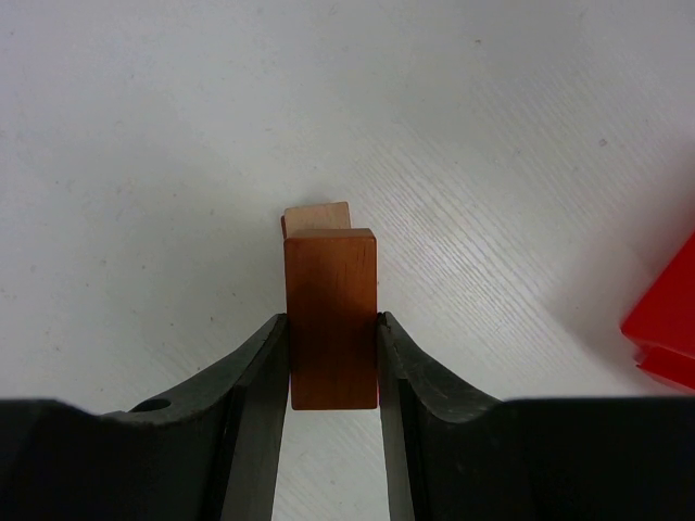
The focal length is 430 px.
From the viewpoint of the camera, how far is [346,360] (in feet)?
0.476

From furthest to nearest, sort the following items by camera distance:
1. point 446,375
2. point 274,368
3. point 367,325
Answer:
point 367,325, point 274,368, point 446,375

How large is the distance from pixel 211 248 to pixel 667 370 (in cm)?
23.9

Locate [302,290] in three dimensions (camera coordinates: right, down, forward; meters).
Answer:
(-0.015, 0.009, 0.141)

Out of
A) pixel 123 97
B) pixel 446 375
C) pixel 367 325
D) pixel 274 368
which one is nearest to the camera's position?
pixel 446 375

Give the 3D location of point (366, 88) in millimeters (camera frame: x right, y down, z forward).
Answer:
(9, -92, 224)

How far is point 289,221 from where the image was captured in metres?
0.198

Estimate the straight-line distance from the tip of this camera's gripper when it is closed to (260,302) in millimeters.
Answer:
90

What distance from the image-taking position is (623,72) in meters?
0.227

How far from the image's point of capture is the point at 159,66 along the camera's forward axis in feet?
0.723

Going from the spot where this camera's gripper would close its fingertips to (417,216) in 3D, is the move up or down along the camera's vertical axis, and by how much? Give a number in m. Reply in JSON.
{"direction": "up", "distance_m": 0.044}

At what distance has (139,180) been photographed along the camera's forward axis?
0.732 ft

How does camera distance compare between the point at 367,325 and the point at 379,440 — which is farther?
the point at 379,440

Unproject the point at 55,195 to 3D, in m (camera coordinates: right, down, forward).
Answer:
(-0.154, -0.035, 0.222)

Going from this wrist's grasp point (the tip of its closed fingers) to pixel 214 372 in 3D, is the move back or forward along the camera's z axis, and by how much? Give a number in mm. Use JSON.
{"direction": "back", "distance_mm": 57}

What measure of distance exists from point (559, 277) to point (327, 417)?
147 millimetres

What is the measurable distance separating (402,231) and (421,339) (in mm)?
59

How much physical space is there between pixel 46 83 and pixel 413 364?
24.1 cm

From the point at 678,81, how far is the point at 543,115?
0.076 metres

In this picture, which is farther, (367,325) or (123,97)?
(123,97)

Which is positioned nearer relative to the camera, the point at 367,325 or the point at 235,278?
the point at 367,325

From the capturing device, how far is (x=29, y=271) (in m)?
0.224

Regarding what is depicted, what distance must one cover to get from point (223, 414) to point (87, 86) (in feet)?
0.723

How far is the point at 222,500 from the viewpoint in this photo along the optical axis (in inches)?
2.77

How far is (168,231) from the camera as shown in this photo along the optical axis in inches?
8.85

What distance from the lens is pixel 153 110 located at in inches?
8.72

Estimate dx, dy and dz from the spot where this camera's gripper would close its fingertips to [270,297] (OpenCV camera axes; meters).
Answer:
(-0.037, -0.001, 0.079)
